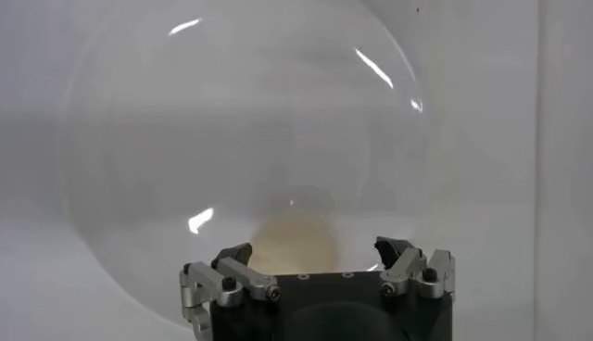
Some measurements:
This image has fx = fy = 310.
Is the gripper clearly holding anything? No, its fingers are apart and nothing is clearly held between them.
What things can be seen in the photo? Gripper, clear round object, beige rounded shape, pale surface
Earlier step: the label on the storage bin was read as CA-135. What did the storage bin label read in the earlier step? CA-135
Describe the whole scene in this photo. A large, clear, round object with bright reflections sits on a pale surface. A pale beige rounded shape is partly hidden behind a black gripper with silver metal joints at the bottom of the view.
What's the distance from my viewpoint to the point at pixel (186, 139)? Use mm. Just the number. 262
